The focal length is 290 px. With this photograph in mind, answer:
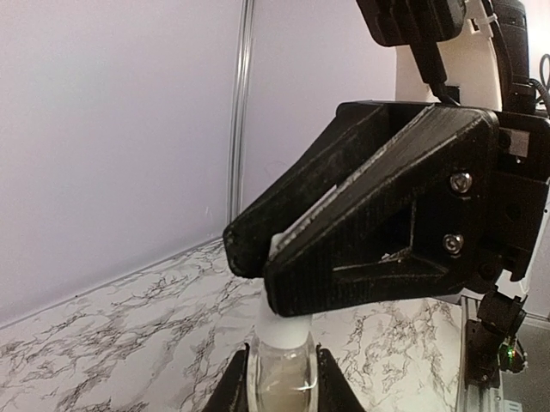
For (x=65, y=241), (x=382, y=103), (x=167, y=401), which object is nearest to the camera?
(x=382, y=103)

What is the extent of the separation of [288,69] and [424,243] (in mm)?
780

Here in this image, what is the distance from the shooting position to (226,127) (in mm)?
845

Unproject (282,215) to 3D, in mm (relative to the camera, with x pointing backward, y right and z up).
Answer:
(-79, 1, -1)

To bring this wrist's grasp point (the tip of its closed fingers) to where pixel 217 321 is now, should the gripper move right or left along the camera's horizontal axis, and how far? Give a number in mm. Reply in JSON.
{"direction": "left", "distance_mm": 118}

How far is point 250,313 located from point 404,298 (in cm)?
49.8

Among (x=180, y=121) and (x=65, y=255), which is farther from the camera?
(x=180, y=121)

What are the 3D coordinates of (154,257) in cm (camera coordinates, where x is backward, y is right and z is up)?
(-70.7, -33.1, -12.2)

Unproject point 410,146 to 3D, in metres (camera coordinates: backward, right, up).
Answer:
(-0.074, 0.036, 0.018)

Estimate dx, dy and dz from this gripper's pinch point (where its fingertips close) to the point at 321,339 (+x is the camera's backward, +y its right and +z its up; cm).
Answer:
(-39.0, 7.4, -17.7)

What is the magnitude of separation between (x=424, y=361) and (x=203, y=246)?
637 millimetres

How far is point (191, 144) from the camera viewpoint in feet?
2.449

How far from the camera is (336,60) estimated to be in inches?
26.73

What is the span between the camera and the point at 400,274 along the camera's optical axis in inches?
3.31

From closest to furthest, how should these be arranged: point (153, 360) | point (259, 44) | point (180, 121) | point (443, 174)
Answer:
point (443, 174) → point (153, 360) → point (180, 121) → point (259, 44)

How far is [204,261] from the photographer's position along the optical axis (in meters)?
0.732

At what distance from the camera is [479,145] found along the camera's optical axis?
0.227 ft

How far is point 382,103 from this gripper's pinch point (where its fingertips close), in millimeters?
101

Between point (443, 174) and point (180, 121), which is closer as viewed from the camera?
point (443, 174)

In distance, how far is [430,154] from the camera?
69 mm

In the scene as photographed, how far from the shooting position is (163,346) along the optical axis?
424 millimetres

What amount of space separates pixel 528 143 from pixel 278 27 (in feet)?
2.771

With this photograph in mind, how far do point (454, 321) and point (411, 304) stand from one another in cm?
11.1

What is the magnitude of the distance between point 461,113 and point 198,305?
0.571 metres

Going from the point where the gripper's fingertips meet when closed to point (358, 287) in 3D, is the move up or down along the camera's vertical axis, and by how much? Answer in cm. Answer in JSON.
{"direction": "up", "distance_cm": 3.1}

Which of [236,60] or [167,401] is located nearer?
[167,401]

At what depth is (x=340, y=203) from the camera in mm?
71
